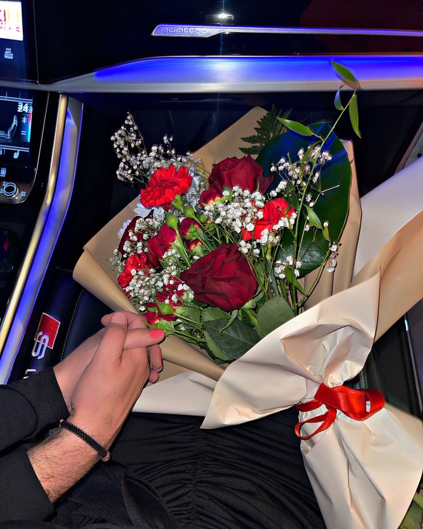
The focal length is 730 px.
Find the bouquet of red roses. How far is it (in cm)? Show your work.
Pixel: (233, 231)
Endpoints: (139, 309), (357, 127)
Span in the image = √((357 - 139)² + (309 - 127)²) = 284 px
Physical span ≈ 30.0 cm
Distance = focal length · physical span / span in the image = 730 · 30.0 / 284 = 77.1 cm
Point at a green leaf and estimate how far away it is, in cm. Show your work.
Pixel: (325, 203)
Endpoints: (310, 125), (319, 266)
Span in the image = √((319 - 310)² + (266 - 125)²) = 141 px
Physical span ≈ 15.3 cm
Distance = focal length · physical span / span in the image = 730 · 15.3 / 141 = 79.2 cm
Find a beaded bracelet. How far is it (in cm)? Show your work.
Pixel: (86, 439)
Endpoints: (60, 419), (110, 457)
Span in the image = √((110 - 60)² + (457 - 419)²) = 63 px
Physical span ≈ 6.6 cm
Distance = focal length · physical span / span in the image = 730 · 6.6 / 63 = 76.5 cm
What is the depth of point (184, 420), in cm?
88.7
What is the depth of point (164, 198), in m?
0.76
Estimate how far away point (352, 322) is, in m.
0.72
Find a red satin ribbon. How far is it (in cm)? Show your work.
Pixel: (340, 403)
Endpoints: (295, 426), (383, 395)
Span in the image = √((383 - 295)² + (426 - 395)²) = 93 px
Physical span ≈ 9.6 cm
Distance = focal length · physical span / span in the image = 730 · 9.6 / 93 = 75.4 cm
